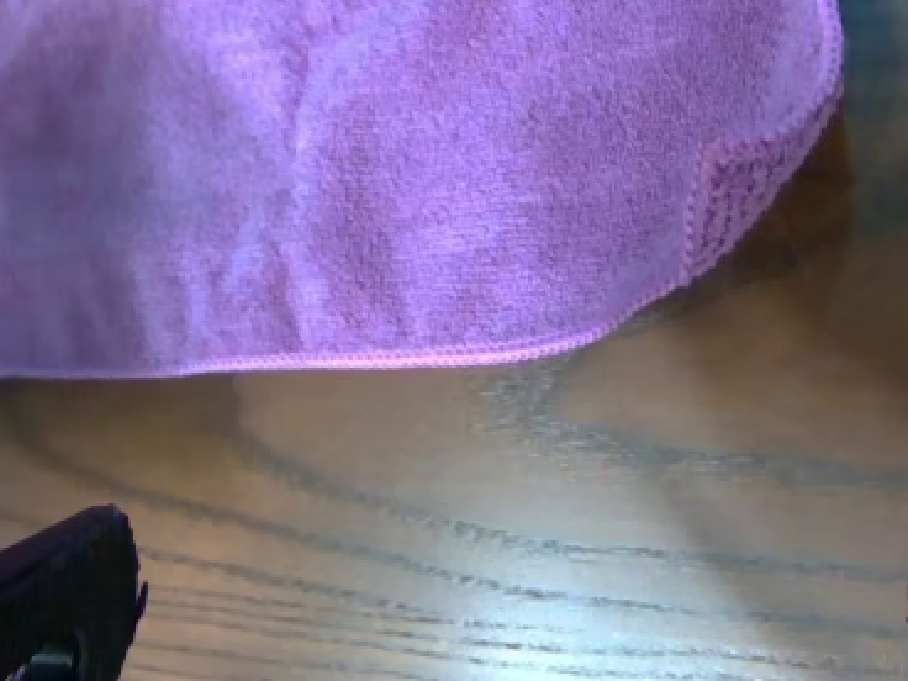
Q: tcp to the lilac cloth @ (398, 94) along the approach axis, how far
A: Still 144 mm.
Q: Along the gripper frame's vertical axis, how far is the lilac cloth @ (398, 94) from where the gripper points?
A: It's 30 mm up in the gripper's frame.
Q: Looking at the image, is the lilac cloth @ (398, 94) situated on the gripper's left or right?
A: Left for the lilac cloth @ (398, 94).
